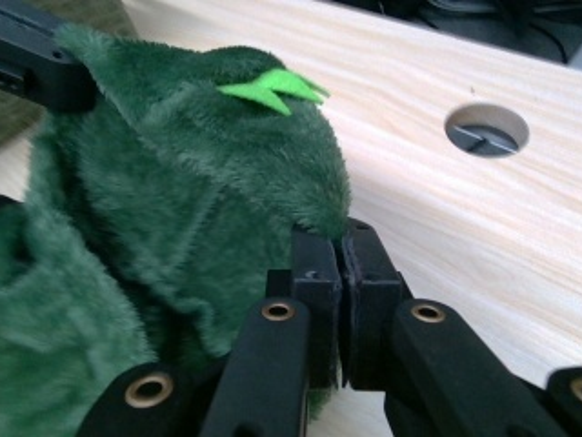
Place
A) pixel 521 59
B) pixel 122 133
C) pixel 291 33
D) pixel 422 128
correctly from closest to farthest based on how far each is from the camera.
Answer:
pixel 122 133, pixel 422 128, pixel 521 59, pixel 291 33

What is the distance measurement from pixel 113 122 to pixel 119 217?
0.120 ft

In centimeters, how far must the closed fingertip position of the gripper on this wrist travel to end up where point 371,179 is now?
13.9

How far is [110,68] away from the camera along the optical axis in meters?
0.099

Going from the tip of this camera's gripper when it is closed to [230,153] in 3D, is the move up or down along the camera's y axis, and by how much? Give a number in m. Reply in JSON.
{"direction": "up", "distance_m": 0.020}

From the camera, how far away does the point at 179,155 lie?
0.088 m

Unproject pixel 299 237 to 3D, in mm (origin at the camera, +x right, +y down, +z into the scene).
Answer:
(2, 4, 90)

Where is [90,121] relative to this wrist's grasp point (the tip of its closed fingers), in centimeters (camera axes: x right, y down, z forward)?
(-8.4, -4.3, 3.4)

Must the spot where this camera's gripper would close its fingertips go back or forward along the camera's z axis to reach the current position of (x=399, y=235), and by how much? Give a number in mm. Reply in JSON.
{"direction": "forward", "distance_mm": 104}

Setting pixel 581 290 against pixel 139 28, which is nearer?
pixel 581 290

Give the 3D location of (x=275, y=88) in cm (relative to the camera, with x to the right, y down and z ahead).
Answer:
(-0.4, -3.3, 10.1)

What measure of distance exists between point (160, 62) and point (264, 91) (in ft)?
0.092

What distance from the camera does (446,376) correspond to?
0.055 m

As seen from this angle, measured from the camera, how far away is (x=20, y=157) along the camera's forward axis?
0.984ft

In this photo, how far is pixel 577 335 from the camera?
17.4 cm

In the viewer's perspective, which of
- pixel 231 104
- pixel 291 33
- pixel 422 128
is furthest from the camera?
pixel 291 33

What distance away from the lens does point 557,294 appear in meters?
0.186

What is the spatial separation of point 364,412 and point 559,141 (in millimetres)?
197

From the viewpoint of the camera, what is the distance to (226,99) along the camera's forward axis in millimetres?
93

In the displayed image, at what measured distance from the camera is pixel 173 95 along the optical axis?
93 millimetres

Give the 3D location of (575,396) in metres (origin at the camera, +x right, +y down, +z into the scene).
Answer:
(0.040, 0.025, 0.055)

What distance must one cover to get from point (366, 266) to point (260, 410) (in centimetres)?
3.9

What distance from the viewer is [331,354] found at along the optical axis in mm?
76

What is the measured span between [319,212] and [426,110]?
0.692ft

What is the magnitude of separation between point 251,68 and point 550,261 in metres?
0.177

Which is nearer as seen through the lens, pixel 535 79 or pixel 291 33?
pixel 535 79
